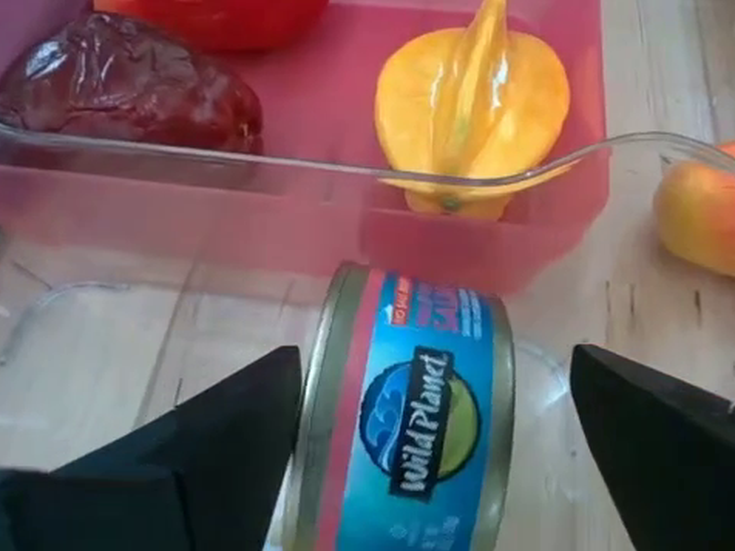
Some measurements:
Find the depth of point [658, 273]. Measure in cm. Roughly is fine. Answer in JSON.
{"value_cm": 19}
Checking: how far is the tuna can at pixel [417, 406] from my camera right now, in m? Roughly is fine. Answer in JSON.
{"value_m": 0.09}
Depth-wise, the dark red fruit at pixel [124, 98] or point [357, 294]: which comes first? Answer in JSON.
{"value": "point [357, 294]"}
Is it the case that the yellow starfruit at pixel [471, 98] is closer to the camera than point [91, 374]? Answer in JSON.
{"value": true}
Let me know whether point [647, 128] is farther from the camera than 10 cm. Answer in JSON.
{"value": true}
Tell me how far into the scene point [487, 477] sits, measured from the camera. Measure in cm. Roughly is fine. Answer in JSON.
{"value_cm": 10}
